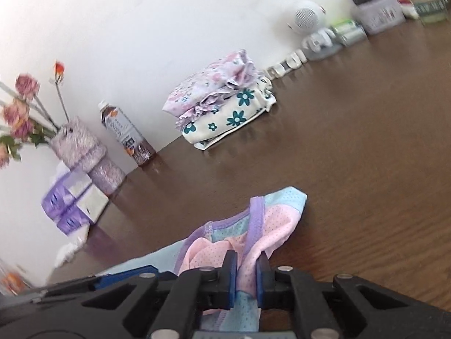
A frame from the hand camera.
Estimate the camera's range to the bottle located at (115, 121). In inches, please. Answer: 24.9 in
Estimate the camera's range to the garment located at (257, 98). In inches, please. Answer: 16.9 in
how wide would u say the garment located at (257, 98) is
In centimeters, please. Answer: 4.9 cm
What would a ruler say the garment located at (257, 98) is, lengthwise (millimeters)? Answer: 170 mm
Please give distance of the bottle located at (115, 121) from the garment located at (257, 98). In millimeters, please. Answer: 412 mm
